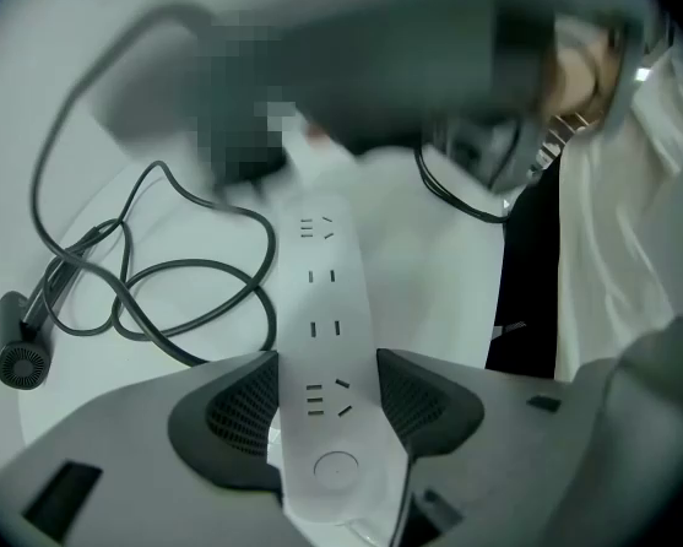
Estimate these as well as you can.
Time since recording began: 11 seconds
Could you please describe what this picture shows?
A gripper's two jaws are on either side of a white power strip on a white surface, with a dark cord and a small hair dryer to the left and a blurry dark object across the top.
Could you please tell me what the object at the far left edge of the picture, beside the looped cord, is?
It looks like a dark grey hair dryer.
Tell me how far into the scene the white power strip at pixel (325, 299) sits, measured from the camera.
9.7 cm
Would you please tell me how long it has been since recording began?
It has been 11 seconds since recording began.
